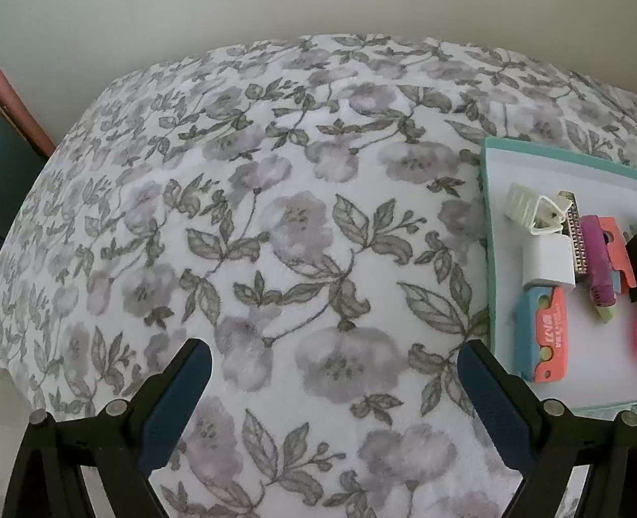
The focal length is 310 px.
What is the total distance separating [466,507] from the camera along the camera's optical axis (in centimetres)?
15.1

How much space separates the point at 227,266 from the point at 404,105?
10.22 inches

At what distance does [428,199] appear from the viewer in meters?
0.264

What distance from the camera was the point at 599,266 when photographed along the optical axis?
171 millimetres

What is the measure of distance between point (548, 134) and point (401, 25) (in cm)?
31.7

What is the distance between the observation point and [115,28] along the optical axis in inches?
19.51

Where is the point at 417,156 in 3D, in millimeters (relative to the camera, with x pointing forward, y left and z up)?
(286, -97, 101)

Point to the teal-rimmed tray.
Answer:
(486,231)

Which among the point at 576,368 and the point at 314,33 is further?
the point at 314,33

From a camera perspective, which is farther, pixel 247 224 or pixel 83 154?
pixel 83 154

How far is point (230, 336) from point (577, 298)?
0.956ft

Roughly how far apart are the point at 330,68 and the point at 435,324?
0.365m

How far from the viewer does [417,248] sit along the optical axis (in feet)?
0.809

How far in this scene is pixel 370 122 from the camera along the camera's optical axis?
318mm

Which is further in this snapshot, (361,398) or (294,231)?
(294,231)

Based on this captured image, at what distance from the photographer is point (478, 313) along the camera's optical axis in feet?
0.701

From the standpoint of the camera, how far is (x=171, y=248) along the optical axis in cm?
29.8

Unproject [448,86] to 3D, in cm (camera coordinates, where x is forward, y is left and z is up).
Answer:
(32.4, -16.0, 21.5)
